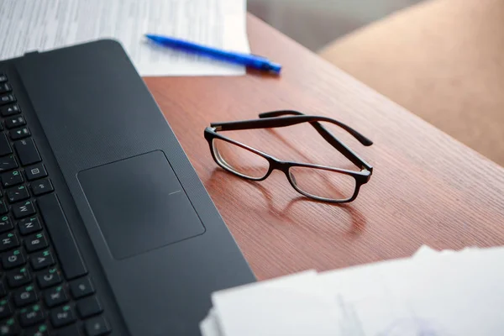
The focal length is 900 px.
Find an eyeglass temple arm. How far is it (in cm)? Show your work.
Pixel: (286, 123)
Edge pixels: (212, 123), (371, 141)
Size in the image = √((371 − 212)² + (141 − 123)²) = 160 px
Physical size ≈ 13.3 cm
Depth = focal length × physical size ÷ size in the image = 900 × 13.3 ÷ 160 = 74.8 cm
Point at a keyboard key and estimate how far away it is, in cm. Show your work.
Pixel: (61, 237)
Edge pixels: (44, 195), (77, 276)
Size in the image = √((77 − 44)² + (276 − 195)²) = 87 px
Physical size ≈ 6.2 cm
Depth = focal length × physical size ÷ size in the image = 900 × 6.2 ÷ 87 = 64.1 cm
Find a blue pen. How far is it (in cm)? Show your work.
Pixel: (217, 54)
Edge pixels: (145, 35), (280, 69)
Size in the image = √((280 − 145)² + (69 − 35)²) = 139 px
Physical size ≈ 12.6 cm
Depth = focal length × physical size ÷ size in the image = 900 × 12.6 ÷ 139 = 81.6 cm
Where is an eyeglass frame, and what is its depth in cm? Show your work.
Pixel: (286, 165)
Edge pixels: (206, 128), (372, 167)
Size in the image = √((372 − 206)² + (167 − 128)²) = 171 px
Physical size ≈ 14.0 cm
Depth = focal length × physical size ÷ size in the image = 900 × 14.0 ÷ 171 = 73.7 cm
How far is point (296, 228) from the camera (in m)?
0.68
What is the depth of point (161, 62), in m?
0.82
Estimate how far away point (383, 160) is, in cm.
73.7
